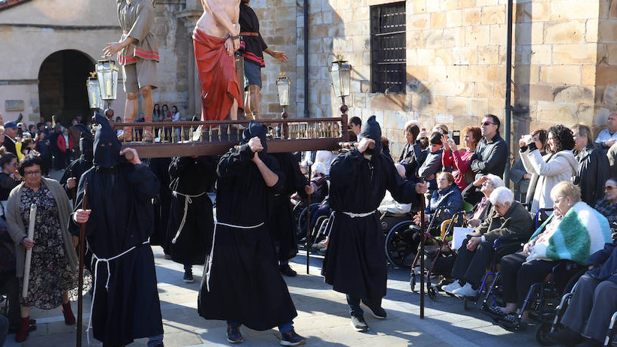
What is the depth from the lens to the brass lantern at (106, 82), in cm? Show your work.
Edge pixels: (100, 60), (108, 105)
Actual size across the view ≈ 41.9 cm
Apparent size = √((108 - 100)² + (105 - 60)²) = 46 px
Focal length ≈ 670 px
Distance = focal length × actual size / apparent size = 670 × 41.9 / 46 = 610.3 cm
